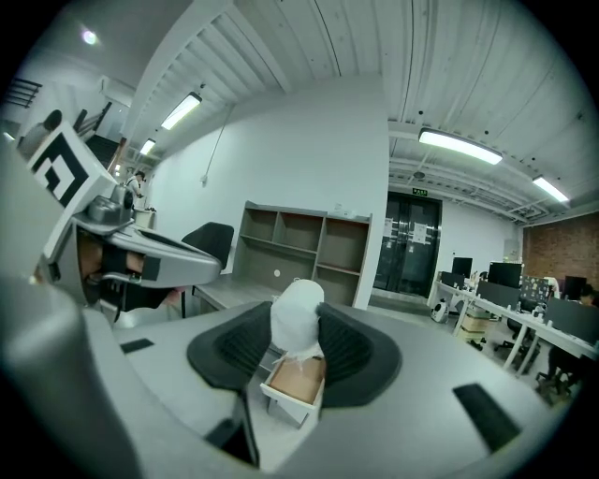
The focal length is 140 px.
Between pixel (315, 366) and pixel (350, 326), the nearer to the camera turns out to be pixel (350, 326).
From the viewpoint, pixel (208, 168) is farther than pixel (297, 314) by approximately one hundred forty-six centimetres.
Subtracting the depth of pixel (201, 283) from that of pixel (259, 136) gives one hundred thirteen centimetres.
